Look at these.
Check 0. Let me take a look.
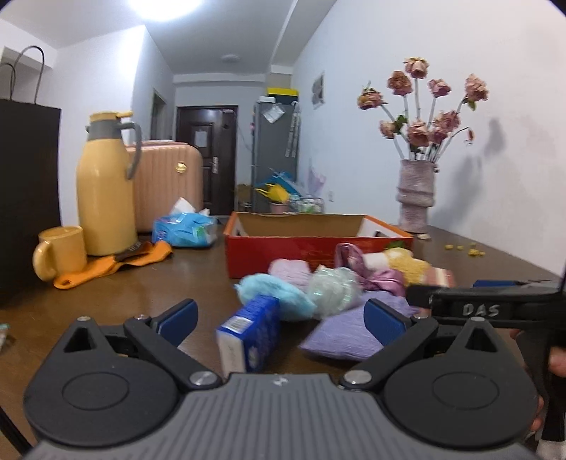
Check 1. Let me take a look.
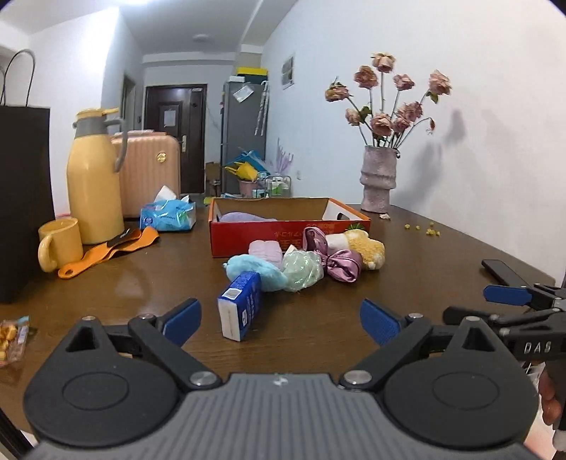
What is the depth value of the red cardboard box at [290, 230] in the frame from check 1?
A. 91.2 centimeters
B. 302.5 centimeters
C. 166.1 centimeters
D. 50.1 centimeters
D

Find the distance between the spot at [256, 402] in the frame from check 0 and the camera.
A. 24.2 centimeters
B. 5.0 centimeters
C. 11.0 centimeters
B

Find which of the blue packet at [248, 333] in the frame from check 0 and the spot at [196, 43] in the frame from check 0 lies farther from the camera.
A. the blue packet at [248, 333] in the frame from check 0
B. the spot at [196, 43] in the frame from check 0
B

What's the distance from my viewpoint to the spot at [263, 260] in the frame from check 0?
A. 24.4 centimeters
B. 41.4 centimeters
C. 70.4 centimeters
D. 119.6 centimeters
B

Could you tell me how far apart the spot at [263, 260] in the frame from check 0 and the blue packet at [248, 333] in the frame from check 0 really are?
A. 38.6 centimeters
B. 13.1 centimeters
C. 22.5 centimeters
C

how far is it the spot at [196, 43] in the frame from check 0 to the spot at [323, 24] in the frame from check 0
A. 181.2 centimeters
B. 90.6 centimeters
A

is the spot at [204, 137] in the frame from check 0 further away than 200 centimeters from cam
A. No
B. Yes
B

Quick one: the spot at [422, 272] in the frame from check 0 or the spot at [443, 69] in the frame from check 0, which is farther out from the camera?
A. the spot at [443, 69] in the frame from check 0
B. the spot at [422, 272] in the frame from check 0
A

